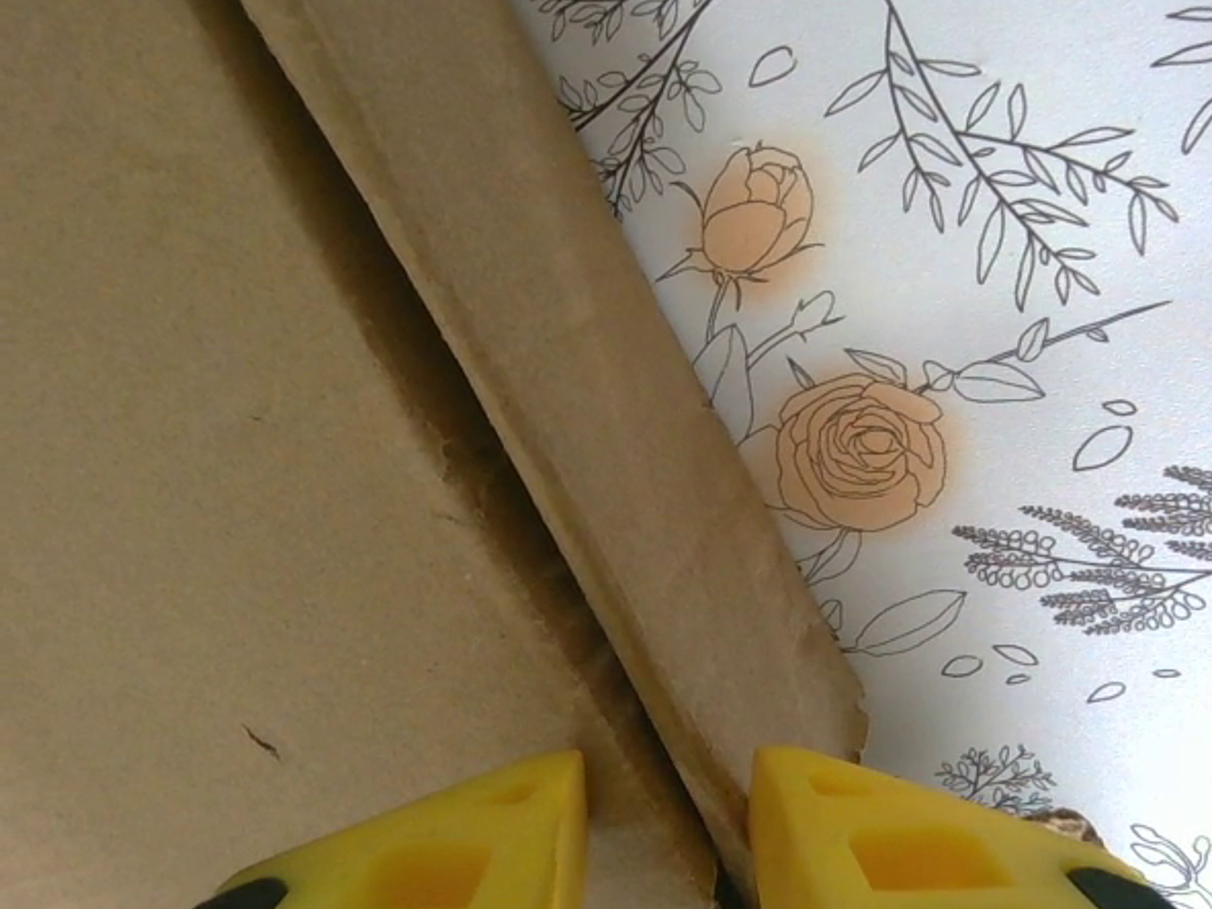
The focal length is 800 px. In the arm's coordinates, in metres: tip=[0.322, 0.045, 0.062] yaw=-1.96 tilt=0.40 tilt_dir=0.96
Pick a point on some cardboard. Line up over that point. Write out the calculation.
Cardboard: pixel (424, 87)
Spot straight below the gripper: (671, 785)
Offset right in the picture ≈ -0.031 m
Offset up in the picture ≈ 0.076 m
Picture right, in the arm's axes = (cos(yaw), sin(yaw)) = (cos(-1.96), sin(-1.96)) = (-0.379, -0.925)
Picture up, in the arm's axes = (-sin(yaw), cos(yaw)) = (0.925, -0.379)
Move = offset right × picture right + offset up × picture up = -0.031 × (-0.379, -0.925) + 0.076 × (0.925, -0.379) = (0.082, 0.000) m
Goal = tip + move = (0.322, 0.045) + (0.082, 0.000) = (0.404, 0.045) m
Distance to move = √(0.082² + 0.000²) = 0.082 m
Lined up to begin with (within 0.02 m)? 0.082 ≥ 0.02, so no
